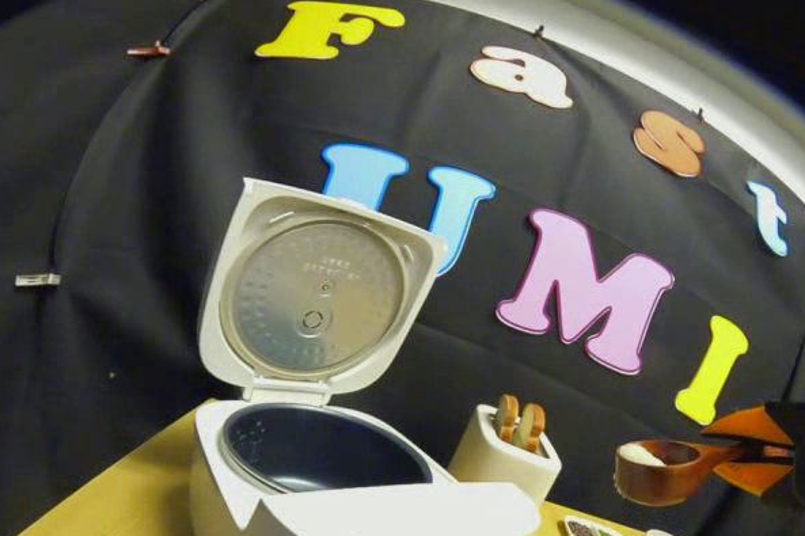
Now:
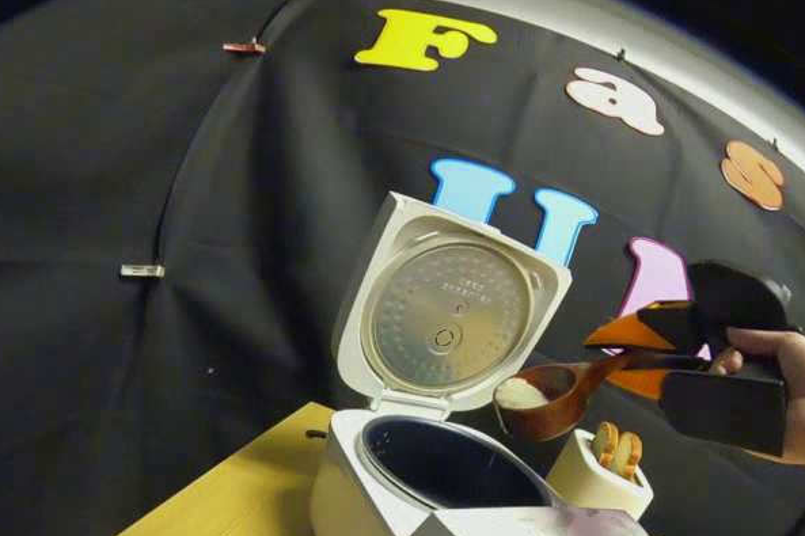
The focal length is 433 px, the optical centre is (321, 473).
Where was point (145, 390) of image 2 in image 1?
[48, 399]
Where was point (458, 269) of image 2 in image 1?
[319, 248]
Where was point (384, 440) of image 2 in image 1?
[259, 429]
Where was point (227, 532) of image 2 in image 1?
[111, 535]
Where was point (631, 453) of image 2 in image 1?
[534, 424]
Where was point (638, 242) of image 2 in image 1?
[539, 213]
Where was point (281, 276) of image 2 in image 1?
[172, 274]
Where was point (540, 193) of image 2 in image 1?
[436, 171]
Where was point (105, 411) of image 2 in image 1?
[10, 424]
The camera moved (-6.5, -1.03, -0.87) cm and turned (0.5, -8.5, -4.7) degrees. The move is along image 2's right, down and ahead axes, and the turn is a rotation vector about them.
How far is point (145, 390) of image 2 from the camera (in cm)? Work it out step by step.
In image 1: (48, 399)
Lens distortion: too large to triangulate
Depth by eye ≈ 88.5 cm
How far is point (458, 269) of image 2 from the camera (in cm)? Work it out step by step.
In image 1: (319, 248)
Lens distortion: too large to triangulate
Depth by eye ≈ 38.3 cm
